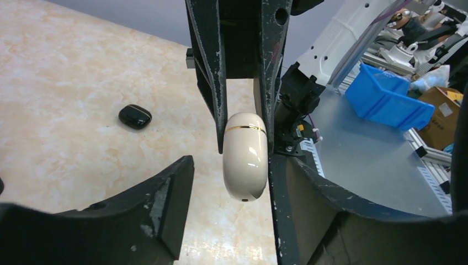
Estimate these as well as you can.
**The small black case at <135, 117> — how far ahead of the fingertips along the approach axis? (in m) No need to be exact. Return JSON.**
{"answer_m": 0.21}

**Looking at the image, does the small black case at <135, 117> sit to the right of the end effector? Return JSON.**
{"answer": false}

